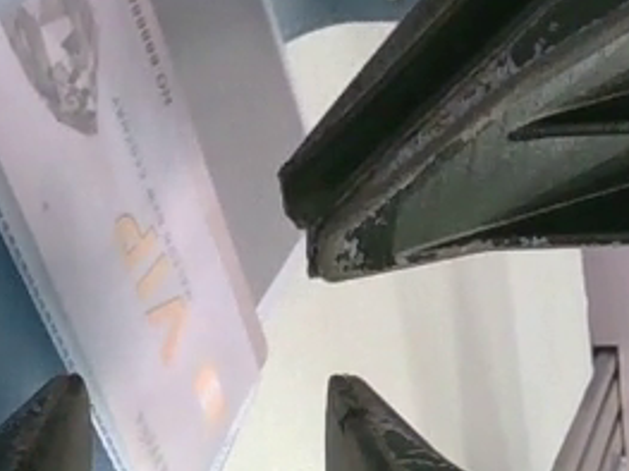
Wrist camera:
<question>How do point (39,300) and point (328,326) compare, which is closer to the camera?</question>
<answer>point (39,300)</answer>
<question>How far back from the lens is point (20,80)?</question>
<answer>roughly 14.1 cm</answer>
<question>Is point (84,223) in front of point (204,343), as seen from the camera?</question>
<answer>yes</answer>
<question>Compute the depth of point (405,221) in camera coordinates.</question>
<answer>roughly 16.1 cm</answer>
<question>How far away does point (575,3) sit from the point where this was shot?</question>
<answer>roughly 14.5 cm</answer>
